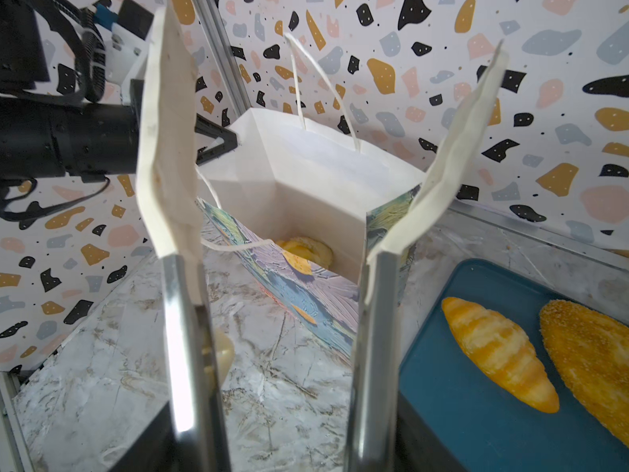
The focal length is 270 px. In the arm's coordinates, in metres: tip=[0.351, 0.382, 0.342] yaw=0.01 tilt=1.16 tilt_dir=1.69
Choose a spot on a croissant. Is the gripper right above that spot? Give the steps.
Croissant: pixel (498, 353)
Spot straight below the gripper: (344, 440)
Offset right in the image: about 0.189 m
Offset up in the image: about 0.069 m
Image right, in the arm's axes = (cos(yaw), sin(yaw)) = (cos(0.01), sin(0.01)) = (1.000, 0.010)
Image up, in the arm's axes = (-sin(yaw), cos(yaw)) = (-0.010, 1.000)
Move = offset right * image right + offset up * image up = 0.189 * (1.000, 0.010) + 0.069 * (-0.010, 1.000) = (0.188, 0.071) m
Goal = tip + move = (0.351, 0.382) + (0.188, 0.071) = (0.539, 0.453) m
Distance to move = sqrt(0.188^2 + 0.071^2) = 0.201 m
Lined up (within 0.02 m)? 0.201 >= 0.02, so no
